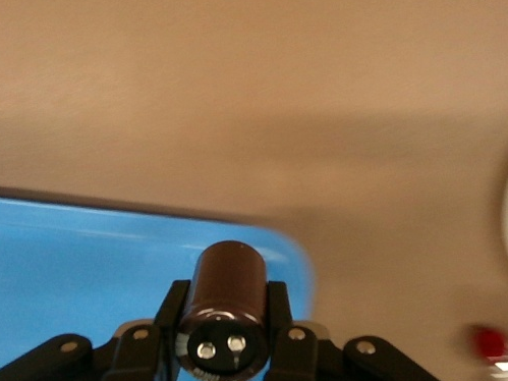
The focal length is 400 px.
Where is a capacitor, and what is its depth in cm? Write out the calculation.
Position in the image: (221, 345)
Endpoints: (184, 312), (265, 312)
Size in pixels = 265 - 184 = 81 px
Actual size ≈ 2.5 cm
Distance = focal length * actual size / size in pixels = 400 * 2.5 / 81 = 12.3 cm
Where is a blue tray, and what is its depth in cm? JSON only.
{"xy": [21, 272], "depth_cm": 25.0}
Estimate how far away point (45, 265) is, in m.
0.251
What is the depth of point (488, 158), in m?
0.267
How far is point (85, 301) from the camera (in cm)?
25.6
